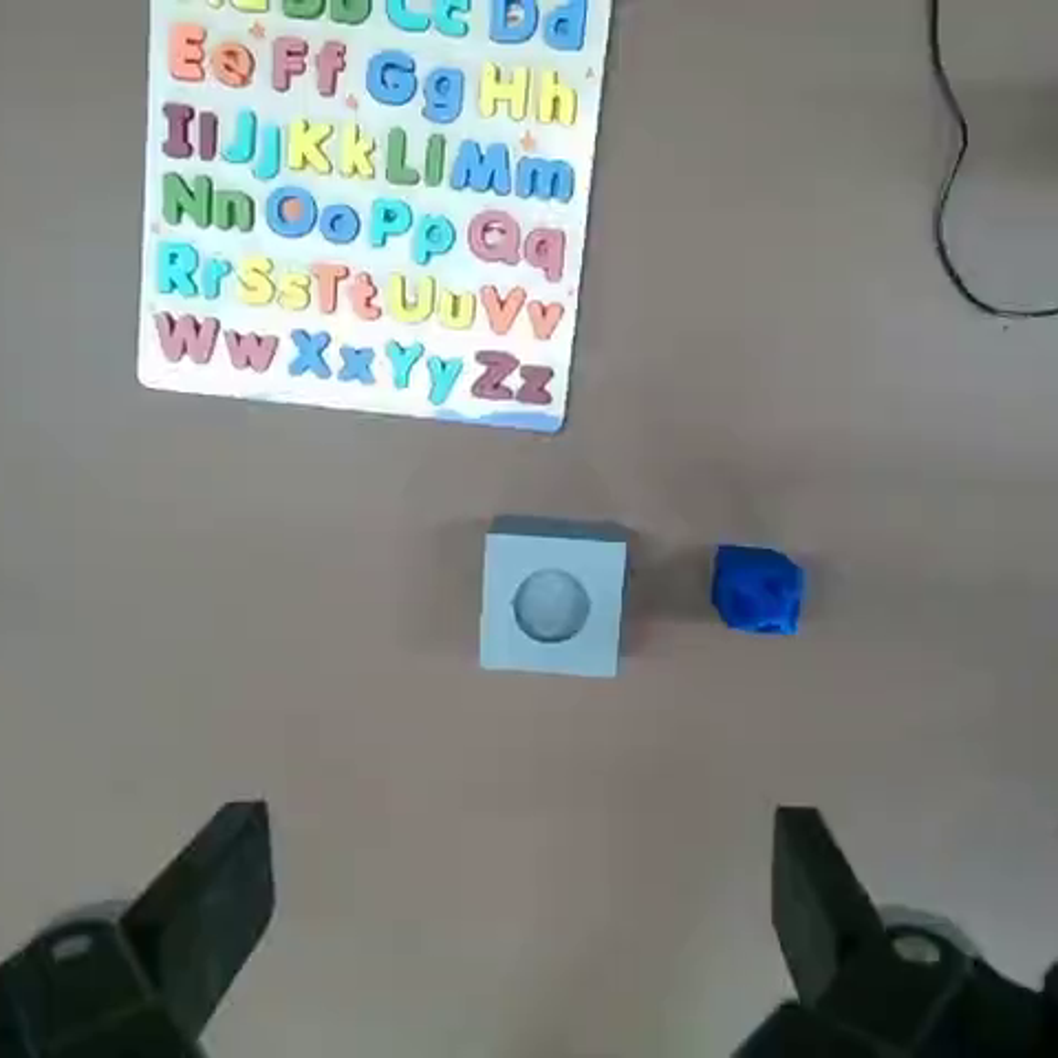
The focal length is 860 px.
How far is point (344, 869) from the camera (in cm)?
66.9
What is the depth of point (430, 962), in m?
0.684
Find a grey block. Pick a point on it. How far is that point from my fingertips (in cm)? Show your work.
Where the fingertips would meet: at (527, 818), depth ≈ 15.6 cm
Grey block: at (554, 596), depth ≈ 56.2 cm
Ahead = object depth − fingertip depth = 56.2 − 15.6 = 40.6 cm
Right of the fingertips ≈ -0.4 cm
Down from the fingertips ≈ -1.5 cm
Distance = √(ahead² + right² + down²) = √(40.6² + (-0.4)² + (-1.5)²) = 40.6 cm
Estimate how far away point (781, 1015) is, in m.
0.078
